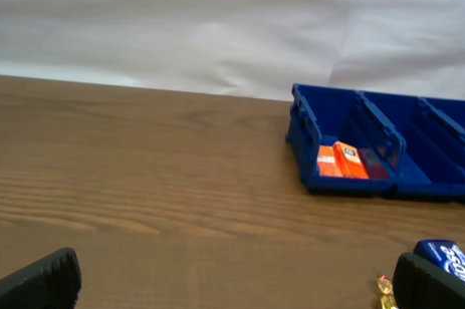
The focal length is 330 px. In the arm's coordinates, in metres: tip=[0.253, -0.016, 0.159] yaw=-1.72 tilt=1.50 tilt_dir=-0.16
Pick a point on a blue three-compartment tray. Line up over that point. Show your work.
Blue three-compartment tray: pixel (419, 187)
Spot straight below the gripper: below the image
Offset right in the image ~ 0.226 m
Offset up in the image ~ 0.259 m
Image right, in the arm's axes = (cos(yaw), sin(yaw)) = (cos(-1.72), sin(-1.72)) = (-0.149, -0.989)
Image up, in the arm's axes = (-sin(yaw), cos(yaw)) = (0.989, -0.149)
Move = offset right * image right + offset up * image up = 0.226 * (-0.149, -0.989) + 0.259 * (0.989, -0.149) = (0.222, -0.262) m
New position = tip + move = (0.253, -0.016) + (0.222, -0.262) = (0.475, -0.278) m
Distance to move = sqrt(0.222**2 + (-0.262)**2) = 0.343 m
Lined up already (within 0.02 m)? 0.343 >= 0.02, so no
